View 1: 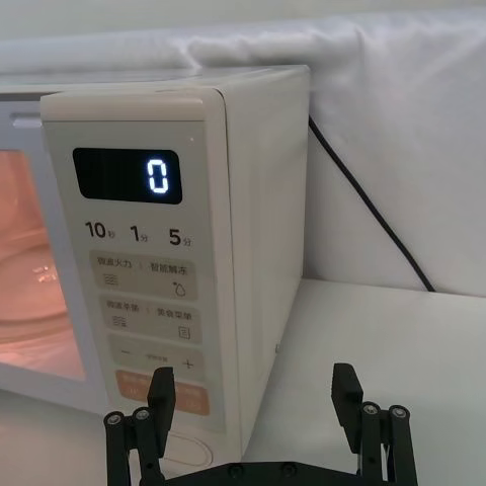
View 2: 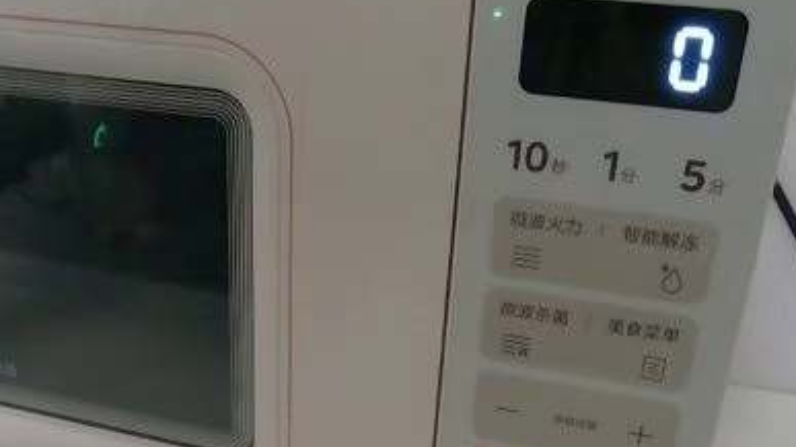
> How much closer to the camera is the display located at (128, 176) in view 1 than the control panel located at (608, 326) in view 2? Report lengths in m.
0.047 m
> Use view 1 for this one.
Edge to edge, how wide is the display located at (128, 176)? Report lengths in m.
~0.023 m
